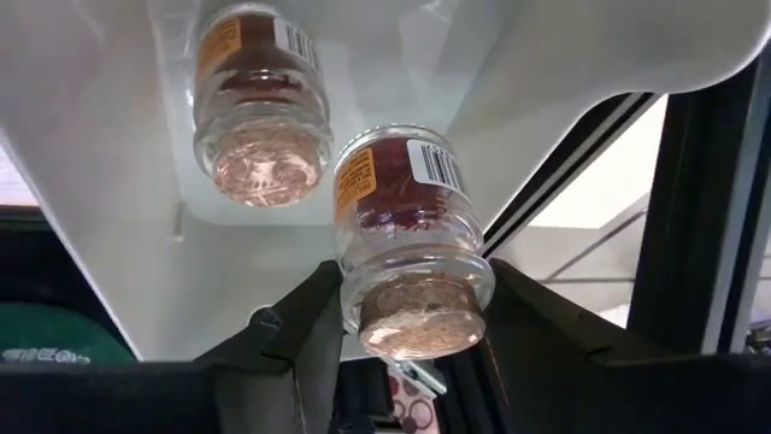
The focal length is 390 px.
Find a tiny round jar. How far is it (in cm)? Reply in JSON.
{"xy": [260, 106], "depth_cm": 10.5}
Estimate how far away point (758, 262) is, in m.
0.099
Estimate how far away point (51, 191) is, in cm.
7.5
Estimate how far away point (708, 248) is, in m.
0.099
